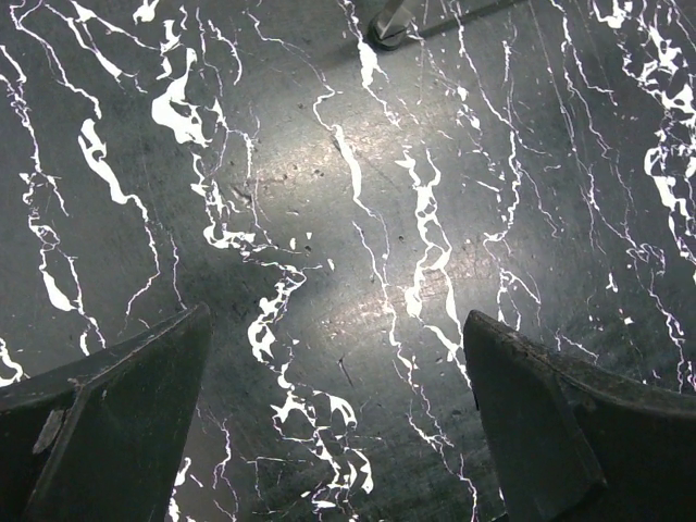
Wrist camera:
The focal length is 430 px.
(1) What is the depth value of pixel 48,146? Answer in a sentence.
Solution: The camera sees pixel 48,146 at a depth of 24.7 cm.
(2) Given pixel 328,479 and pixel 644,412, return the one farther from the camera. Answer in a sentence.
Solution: Between pixel 644,412 and pixel 328,479, the one that lies farther from the camera is pixel 328,479.
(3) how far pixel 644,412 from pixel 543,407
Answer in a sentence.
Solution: The direct distance between pixel 644,412 and pixel 543,407 works out to 3.0 cm.
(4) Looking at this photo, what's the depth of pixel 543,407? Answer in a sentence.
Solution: The camera's distance to pixel 543,407 comes out to 8.9 cm.
